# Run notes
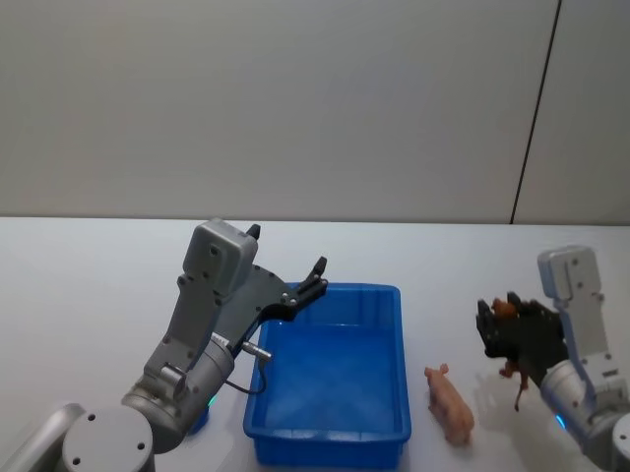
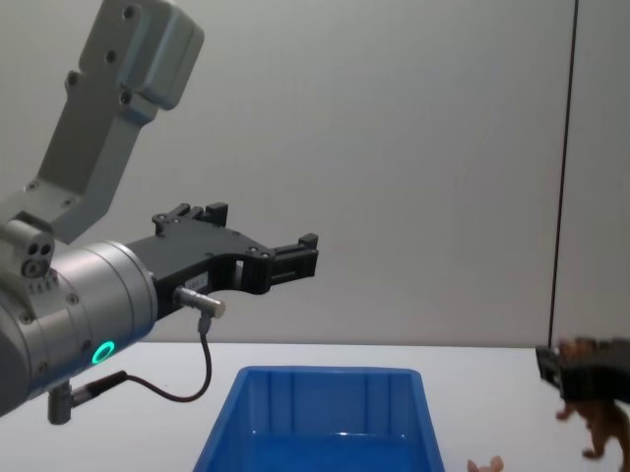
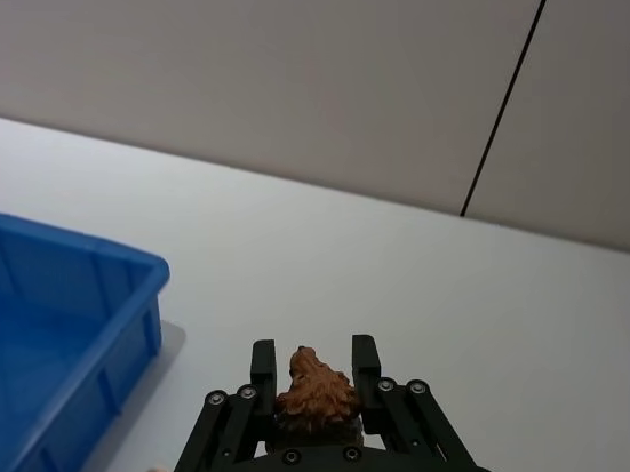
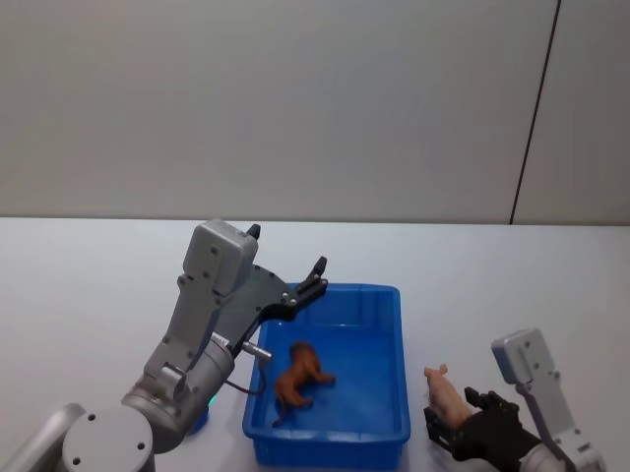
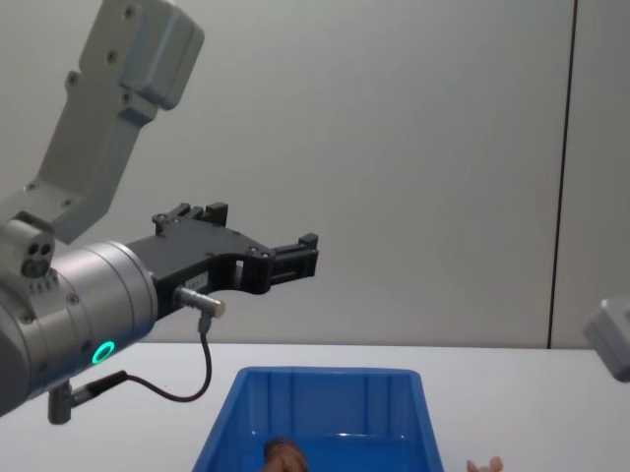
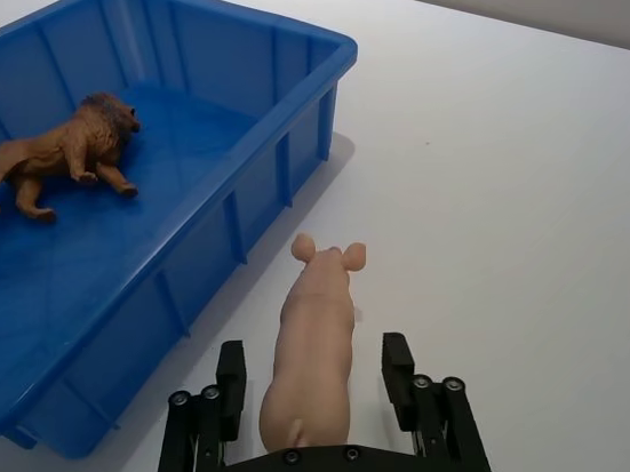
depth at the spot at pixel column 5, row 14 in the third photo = 48.2 cm.
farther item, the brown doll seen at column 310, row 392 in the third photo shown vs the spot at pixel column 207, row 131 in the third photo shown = The spot at pixel column 207, row 131 in the third photo shown.
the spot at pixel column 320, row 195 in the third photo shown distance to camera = 49.3 cm.
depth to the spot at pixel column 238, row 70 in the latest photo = 29.1 cm.
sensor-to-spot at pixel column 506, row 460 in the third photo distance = 28.6 cm.
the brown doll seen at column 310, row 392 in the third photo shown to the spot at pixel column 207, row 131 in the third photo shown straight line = 41.7 cm.
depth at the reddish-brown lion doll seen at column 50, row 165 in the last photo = 24.2 cm.
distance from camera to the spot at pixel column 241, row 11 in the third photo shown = 42.8 cm.
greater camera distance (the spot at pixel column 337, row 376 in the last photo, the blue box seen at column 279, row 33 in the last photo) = The blue box seen at column 279, row 33 in the last photo.
